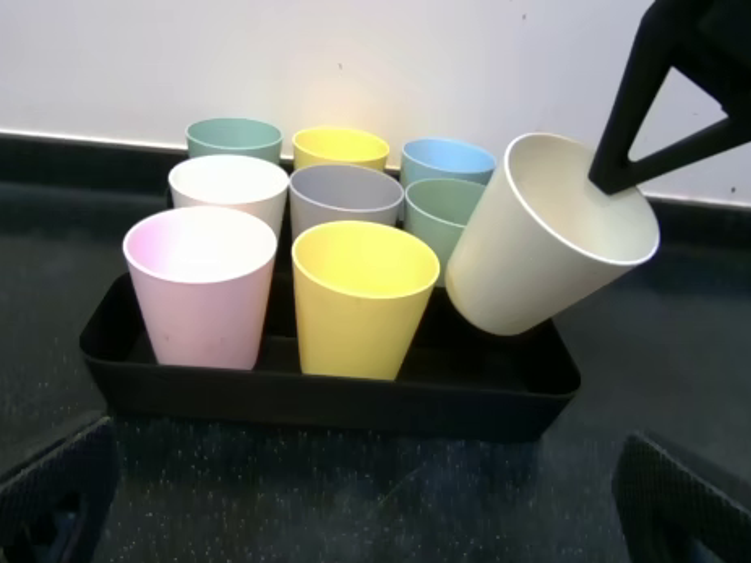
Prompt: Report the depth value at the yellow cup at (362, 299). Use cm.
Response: 24.5

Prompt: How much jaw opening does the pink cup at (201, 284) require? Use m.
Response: 0.065

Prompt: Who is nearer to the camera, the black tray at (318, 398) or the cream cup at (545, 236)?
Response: cream cup

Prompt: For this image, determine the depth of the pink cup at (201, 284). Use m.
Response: 0.239

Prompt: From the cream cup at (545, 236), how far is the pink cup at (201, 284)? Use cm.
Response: 15.2

